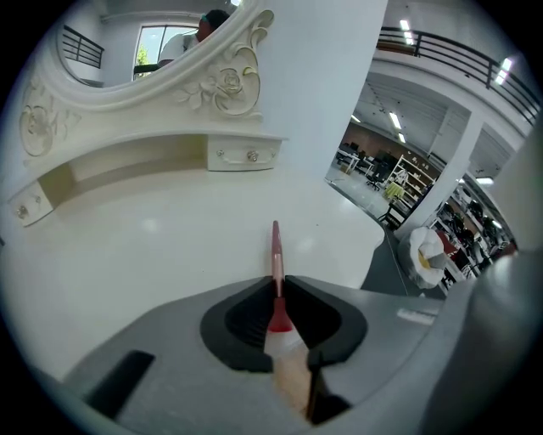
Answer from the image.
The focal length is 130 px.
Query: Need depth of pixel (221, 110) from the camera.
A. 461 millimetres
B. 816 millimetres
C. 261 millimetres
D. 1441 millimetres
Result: C. 261 millimetres
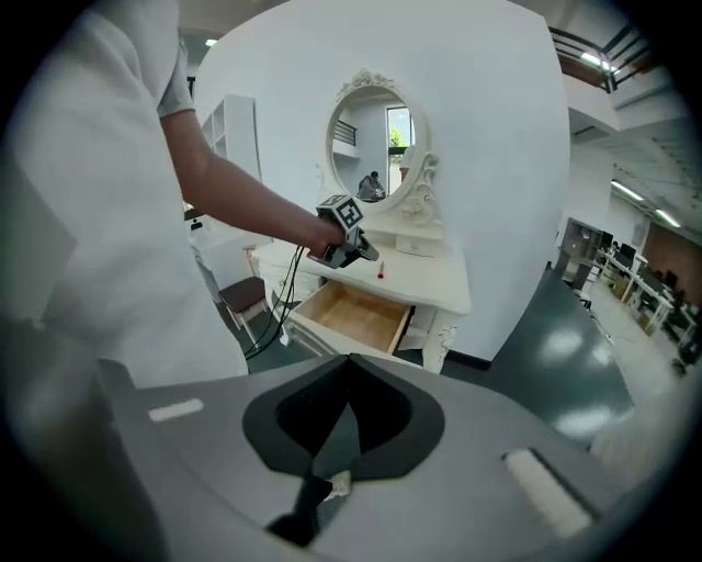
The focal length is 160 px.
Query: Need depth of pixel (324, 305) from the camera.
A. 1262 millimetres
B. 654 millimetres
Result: B. 654 millimetres
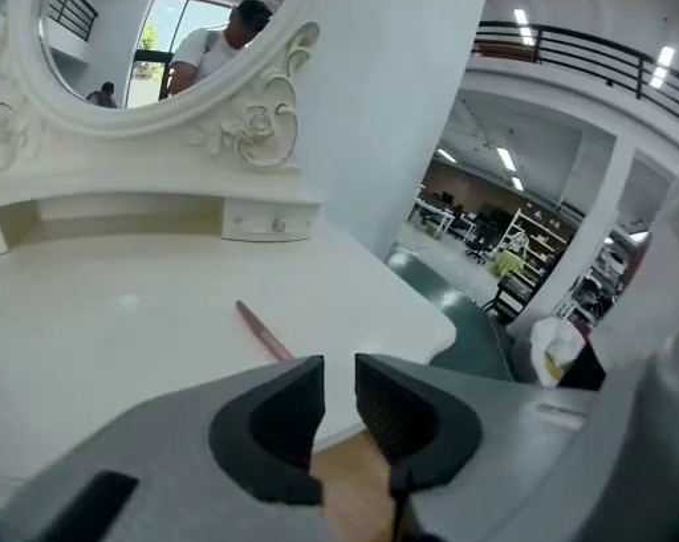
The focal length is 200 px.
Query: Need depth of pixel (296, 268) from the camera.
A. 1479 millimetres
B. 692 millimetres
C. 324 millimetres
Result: C. 324 millimetres
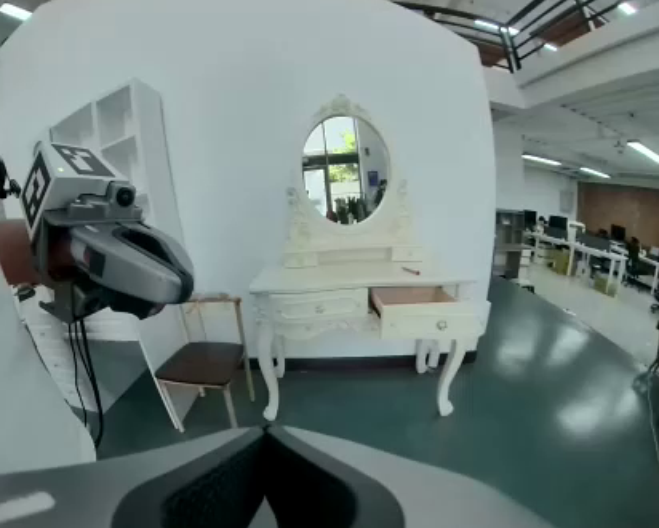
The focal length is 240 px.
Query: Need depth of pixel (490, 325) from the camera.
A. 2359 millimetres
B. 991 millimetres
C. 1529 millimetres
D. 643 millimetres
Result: A. 2359 millimetres
